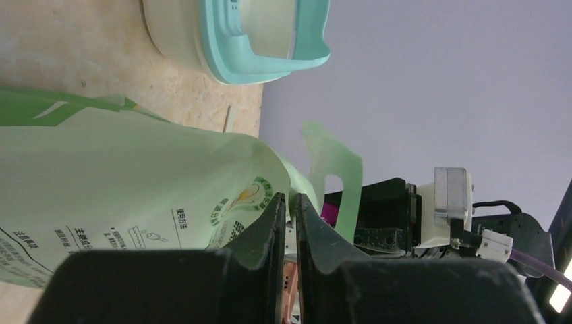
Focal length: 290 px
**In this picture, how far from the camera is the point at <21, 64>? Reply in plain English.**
The point at <21, 64> lies at roughly 22.6 cm from the camera.

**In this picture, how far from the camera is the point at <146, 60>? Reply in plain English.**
The point at <146, 60> lies at roughly 36.3 cm from the camera.

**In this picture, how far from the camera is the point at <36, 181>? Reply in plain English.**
The point at <36, 181> lies at roughly 14.0 cm from the camera.

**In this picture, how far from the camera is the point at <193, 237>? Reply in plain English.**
The point at <193, 237> lies at roughly 16.8 cm from the camera.

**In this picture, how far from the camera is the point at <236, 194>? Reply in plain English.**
The point at <236, 194> lies at roughly 16.3 cm from the camera.

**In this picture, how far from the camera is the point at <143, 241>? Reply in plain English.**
The point at <143, 241> lies at roughly 15.8 cm from the camera.

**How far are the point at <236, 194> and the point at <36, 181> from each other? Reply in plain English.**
The distance from the point at <236, 194> to the point at <36, 181> is 9.6 cm.

